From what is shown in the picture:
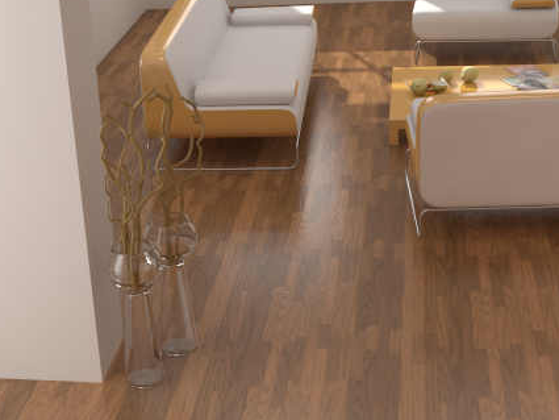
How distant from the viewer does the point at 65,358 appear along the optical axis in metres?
4.29

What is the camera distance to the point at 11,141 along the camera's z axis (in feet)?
13.0

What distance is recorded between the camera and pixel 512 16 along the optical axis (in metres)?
7.72

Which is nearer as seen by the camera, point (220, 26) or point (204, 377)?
point (204, 377)

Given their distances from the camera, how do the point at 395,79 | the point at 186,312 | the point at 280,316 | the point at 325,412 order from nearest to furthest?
1. the point at 325,412
2. the point at 186,312
3. the point at 280,316
4. the point at 395,79

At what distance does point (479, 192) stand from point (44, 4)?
229cm

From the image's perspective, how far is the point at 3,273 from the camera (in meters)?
4.18

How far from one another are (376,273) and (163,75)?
5.68 feet

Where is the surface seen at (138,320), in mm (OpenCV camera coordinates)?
(-508, 399, 4188)

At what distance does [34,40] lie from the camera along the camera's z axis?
3812 mm

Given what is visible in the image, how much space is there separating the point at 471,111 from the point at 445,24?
9.25 feet

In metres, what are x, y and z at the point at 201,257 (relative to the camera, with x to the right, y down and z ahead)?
(-0.35, 0.22, 5.29)

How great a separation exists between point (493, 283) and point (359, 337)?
0.71 meters

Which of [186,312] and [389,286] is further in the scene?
[389,286]

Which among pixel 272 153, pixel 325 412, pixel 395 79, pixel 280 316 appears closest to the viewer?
pixel 325 412

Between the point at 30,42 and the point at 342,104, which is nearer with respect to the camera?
the point at 30,42

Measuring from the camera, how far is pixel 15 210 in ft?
13.4

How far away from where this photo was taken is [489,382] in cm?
426

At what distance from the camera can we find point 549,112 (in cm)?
509

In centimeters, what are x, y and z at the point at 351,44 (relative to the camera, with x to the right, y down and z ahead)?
(51, -119, 850)

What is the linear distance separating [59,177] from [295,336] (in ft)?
3.88

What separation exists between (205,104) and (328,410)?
2.48 m

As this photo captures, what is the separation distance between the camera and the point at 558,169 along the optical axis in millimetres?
5195
